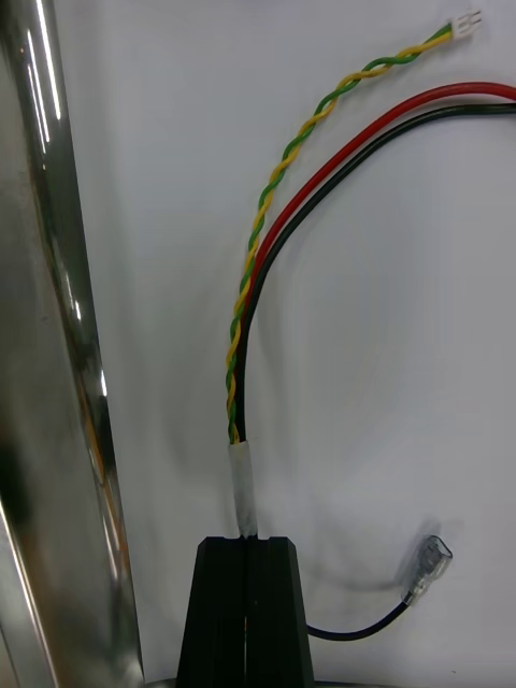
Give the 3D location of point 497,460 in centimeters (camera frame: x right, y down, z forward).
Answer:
(6.4, 3.0, 10.9)

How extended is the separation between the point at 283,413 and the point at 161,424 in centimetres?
3.2

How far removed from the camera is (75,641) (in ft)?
0.390

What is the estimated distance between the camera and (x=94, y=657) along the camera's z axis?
125mm

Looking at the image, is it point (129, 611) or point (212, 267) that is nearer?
point (212, 267)

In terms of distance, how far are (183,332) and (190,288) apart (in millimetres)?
11

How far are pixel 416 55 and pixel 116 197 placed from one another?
67mm

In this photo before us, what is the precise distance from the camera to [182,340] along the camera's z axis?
0.104 metres

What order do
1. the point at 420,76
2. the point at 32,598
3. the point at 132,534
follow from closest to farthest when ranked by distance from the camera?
the point at 420,76 < the point at 32,598 < the point at 132,534

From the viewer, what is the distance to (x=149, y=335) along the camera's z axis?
10.5cm

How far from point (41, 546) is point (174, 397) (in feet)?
0.163

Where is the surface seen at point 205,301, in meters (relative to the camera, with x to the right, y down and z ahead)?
(-0.010, -0.010, 0.101)

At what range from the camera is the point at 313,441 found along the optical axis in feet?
0.364

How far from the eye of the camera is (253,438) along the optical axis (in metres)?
0.112

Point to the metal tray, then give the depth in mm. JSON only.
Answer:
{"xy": [44, 323], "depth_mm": 95}

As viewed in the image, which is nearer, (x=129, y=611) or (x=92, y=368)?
(x=92, y=368)

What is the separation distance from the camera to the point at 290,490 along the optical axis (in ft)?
0.383

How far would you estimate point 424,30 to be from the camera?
8.0 centimetres
